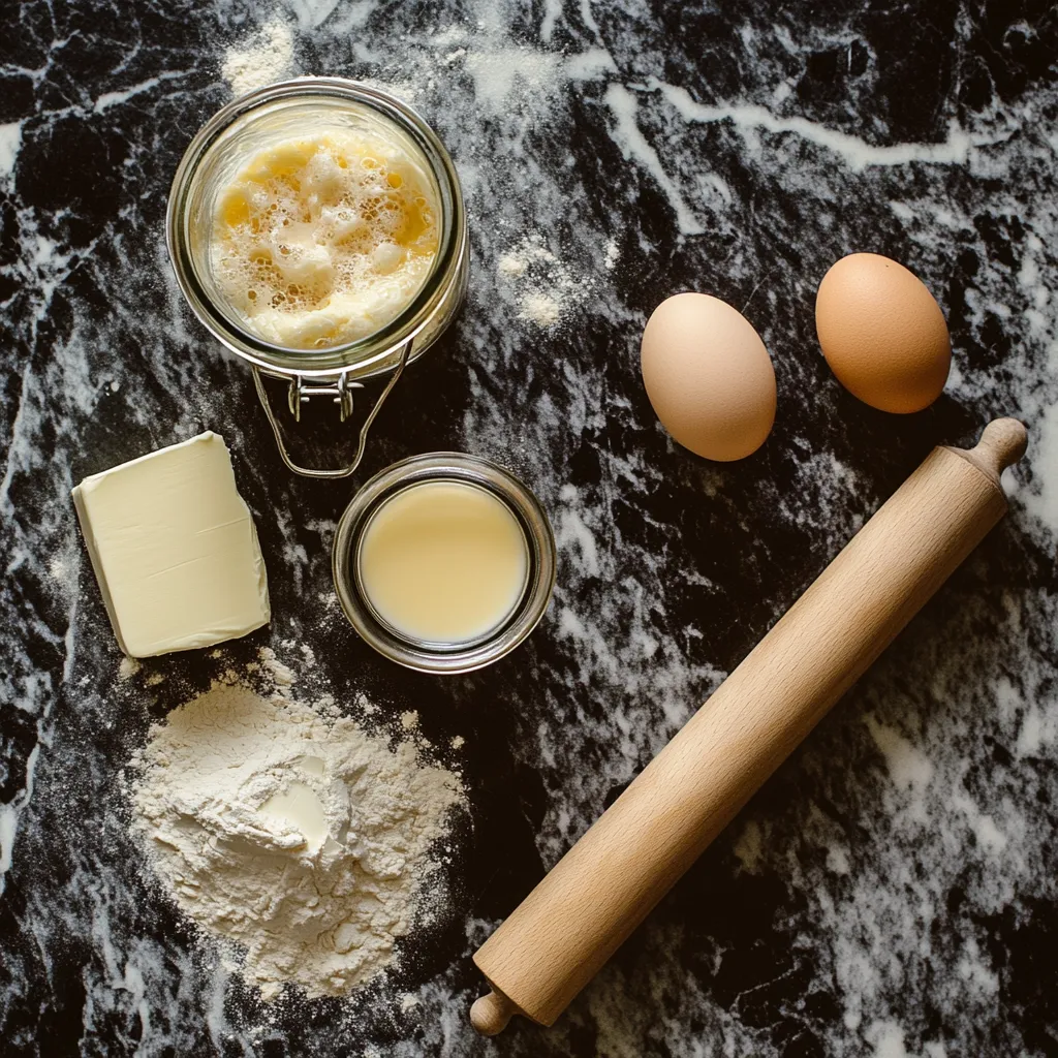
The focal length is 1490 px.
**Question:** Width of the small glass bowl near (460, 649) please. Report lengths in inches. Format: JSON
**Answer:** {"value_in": 2.9}

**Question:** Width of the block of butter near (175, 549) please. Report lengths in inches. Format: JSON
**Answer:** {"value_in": 2.2}

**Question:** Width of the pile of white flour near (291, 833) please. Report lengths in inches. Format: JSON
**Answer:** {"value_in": 4.4}

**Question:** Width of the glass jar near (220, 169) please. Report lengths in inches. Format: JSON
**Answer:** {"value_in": 3.7}

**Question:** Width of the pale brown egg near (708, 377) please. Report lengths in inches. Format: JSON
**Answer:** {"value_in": 1.7}

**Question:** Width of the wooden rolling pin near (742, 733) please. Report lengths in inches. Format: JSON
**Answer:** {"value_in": 1.2}

